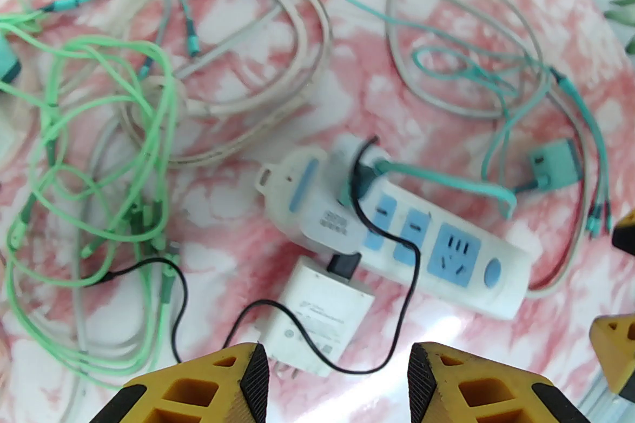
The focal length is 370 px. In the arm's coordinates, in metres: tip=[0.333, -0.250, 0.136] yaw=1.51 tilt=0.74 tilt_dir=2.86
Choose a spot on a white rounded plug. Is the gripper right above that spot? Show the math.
White rounded plug: pixel (339, 170)
Going straight down, the gripper lands at: (280, 309)
Offset right in the picture ≈ 0.018 m
Offset up in the picture ≈ 0.063 m
Picture right, in the arm's axes = (cos(yaw), sin(yaw)) = (cos(1.51), sin(1.51)) = (0.061, 0.998)
Picture up, in the arm's axes = (-sin(yaw), cos(yaw)) = (-0.998, 0.061)
Move = offset right × picture right + offset up × picture up = 0.018 × (0.061, 0.998) + 0.063 × (-0.998, 0.061) = (-0.062, 0.022) m
Goal = tip + move = (0.333, -0.250) + (-0.062, 0.022) = (0.271, -0.228) m
Length of the move = √((-0.062)² + 0.022²) = 0.066 m
Lined up (within 0.02 m)? 0.066 ≥ 0.02, so no
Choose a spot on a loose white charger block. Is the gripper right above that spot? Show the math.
Loose white charger block: pixel (318, 317)
Going straight down, the gripper lands at: (280, 309)
Offset right in the picture ≈ 0.019 m
Offset up in the picture ≈ -0.004 m
Picture right, in the arm's axes = (cos(yaw), sin(yaw)) = (cos(1.51), sin(1.51)) = (0.061, 0.998)
Picture up, in the arm's axes = (-sin(yaw), cos(yaw)) = (-0.998, 0.061)
Move = offset right × picture right + offset up × picture up = 0.019 × (0.061, 0.998) + (-0.004) × (-0.998, 0.061) = (0.005, 0.019) m
Goal = tip + move = (0.333, -0.250) + (0.005, 0.019) = (0.338, -0.231) m
Length of the move = √(0.005² + 0.019²) = 0.01965 m
Lined up (within 0.02 m)? 0.01965 < 0.02, so yes
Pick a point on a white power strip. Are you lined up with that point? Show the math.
White power strip: pixel (477, 278)
Going straight down, the gripper lands at: (280, 309)
Offset right in the picture ≈ 0.125 m
Offset up in the picture ≈ 0.013 m
Picture right, in the arm's axes = (cos(yaw), sin(yaw)) = (cos(1.51), sin(1.51)) = (0.061, 0.998)
Picture up, in the arm's axes = (-sin(yaw), cos(yaw)) = (-0.998, 0.061)
Move = offset right × picture right + offset up × picture up = 0.125 × (0.061, 0.998) + 0.013 × (-0.998, 0.061) = (-0.005, 0.126) m
Goal = tip + move = (0.333, -0.250) + (-0.005, 0.126) = (0.328, -0.124) m
Length of the move = √((-0.005)² + 0.126²) = 0.126 m
Lined up (within 0.02 m)? 0.126 ≥ 0.02, so no
